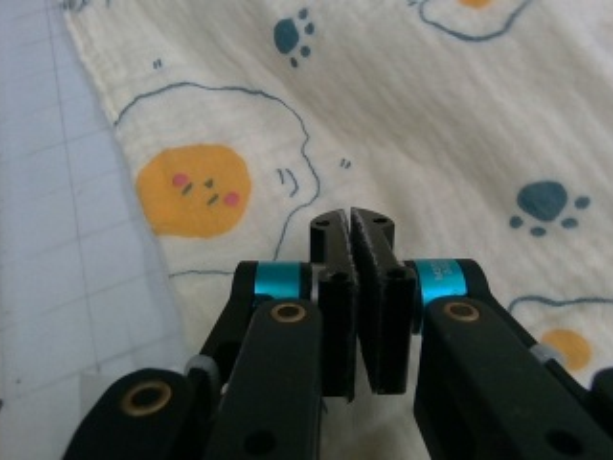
**Question:** Quick one: the spot at (142, 163) nearer the lens than the spot at (336, 326)? True or false?
**Answer:** False

**Question:** In this picture, how far from the camera is the spot at (330, 184)? Report lengths in centimetres. Answer in a sentence.
**Answer:** The range from the camera to the spot at (330, 184) is 13.6cm.

**Question:** Tell me if the spot at (54, 399) is nearer to the camera than 4.1cm. True or false?
**Answer:** False

**Question:** Can you tell me whether the spot at (374, 351) or the spot at (0, 98) is closer to the camera? Answer in a sentence.
**Answer:** Of the spot at (0, 98) and the spot at (374, 351), the one nearer the lens is the spot at (374, 351).

**Question:** Taking depth into account, what's the distance between the spot at (142, 163) and the spot at (0, 98)? Report lengths in centimetres. Answer in a sentence.
**Answer:** The real-world distance between the spot at (142, 163) and the spot at (0, 98) is approximately 7.0cm.

**Question:** Give me the direct distance from the spot at (336, 326) to the spot at (374, 351). Report lengths in centimetres. Answer in a sentence.
**Answer:** Taking depth into account, the spot at (336, 326) and the spot at (374, 351) are 1.0cm apart.

**Question:** How far back from the lens is the spot at (248, 171)? Report lengths in centimetres. Answer in a sentence.
**Answer:** The estimated depth of the spot at (248, 171) from the camera is 13.4cm.

